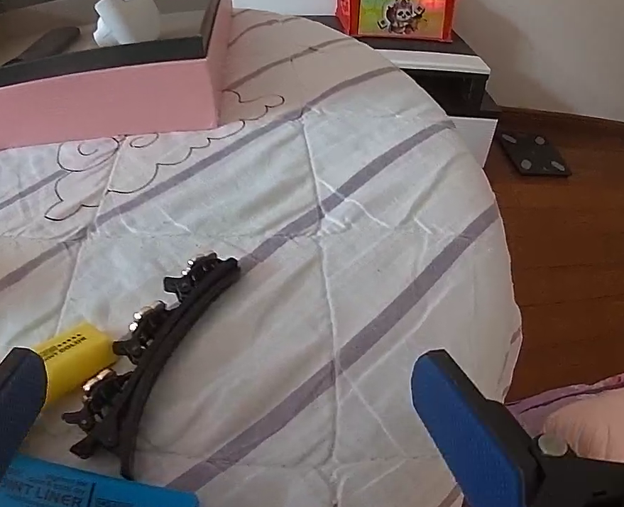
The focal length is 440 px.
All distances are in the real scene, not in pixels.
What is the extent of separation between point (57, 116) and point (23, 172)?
0.135 ft

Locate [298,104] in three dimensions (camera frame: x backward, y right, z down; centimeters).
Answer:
(-26.3, -0.6, -9.2)

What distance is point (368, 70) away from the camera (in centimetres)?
30.1

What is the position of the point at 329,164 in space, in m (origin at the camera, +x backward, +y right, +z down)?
(-0.224, 0.010, -0.046)

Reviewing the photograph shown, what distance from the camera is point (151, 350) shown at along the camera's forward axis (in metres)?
0.138

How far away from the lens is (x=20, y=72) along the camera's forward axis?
0.200 m

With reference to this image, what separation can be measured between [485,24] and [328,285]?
1.524m

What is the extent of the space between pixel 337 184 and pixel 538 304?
105.4cm

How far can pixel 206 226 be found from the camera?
0.628ft

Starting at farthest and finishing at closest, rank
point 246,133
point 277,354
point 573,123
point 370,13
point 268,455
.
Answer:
point 573,123
point 370,13
point 246,133
point 277,354
point 268,455

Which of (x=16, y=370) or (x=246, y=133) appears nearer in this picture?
(x=16, y=370)

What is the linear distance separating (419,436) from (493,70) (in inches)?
64.66

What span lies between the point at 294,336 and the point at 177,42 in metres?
0.165

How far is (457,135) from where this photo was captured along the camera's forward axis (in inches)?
10.20

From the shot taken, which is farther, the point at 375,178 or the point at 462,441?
the point at 375,178

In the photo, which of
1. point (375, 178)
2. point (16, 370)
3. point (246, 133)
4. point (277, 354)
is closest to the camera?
point (16, 370)

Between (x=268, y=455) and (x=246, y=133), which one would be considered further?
(x=246, y=133)

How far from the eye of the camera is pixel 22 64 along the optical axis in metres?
0.198

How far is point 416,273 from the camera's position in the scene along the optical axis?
17.9cm

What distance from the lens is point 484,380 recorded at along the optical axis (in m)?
0.152

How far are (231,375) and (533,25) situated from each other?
168.7 cm

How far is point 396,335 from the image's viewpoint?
0.159 m

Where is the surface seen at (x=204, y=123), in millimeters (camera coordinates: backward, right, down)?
(-245, -62, -77)
